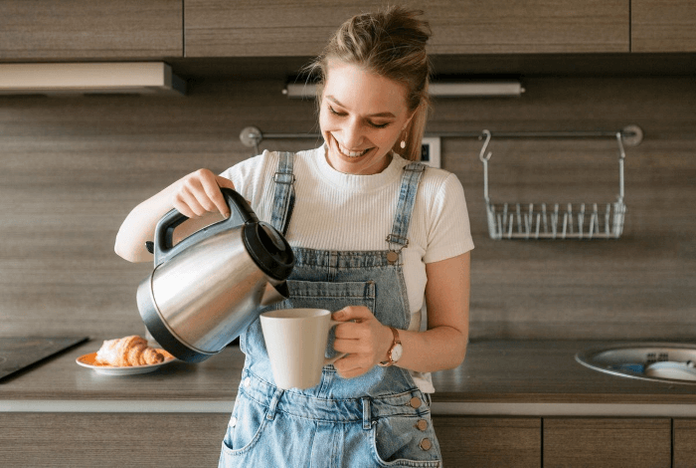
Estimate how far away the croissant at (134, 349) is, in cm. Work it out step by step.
Edge pixels: (95, 359), (172, 356)
Physical size ≈ 17.1 cm
Size in the image = √((172 − 95)² + (359 − 356)²) = 77 px
Focal length ≈ 660 px
Depth = focal length × physical size ÷ size in the image = 660 × 17.1 ÷ 77 = 146.6 cm
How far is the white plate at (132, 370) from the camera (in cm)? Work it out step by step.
Edge pixels: (76, 358), (176, 361)
Physical size ≈ 21.5 cm
Size in the image = √((176 − 76)² + (361 − 358)²) = 100 px
Depth = focal length × physical size ÷ size in the image = 660 × 21.5 ÷ 100 = 141.9 cm
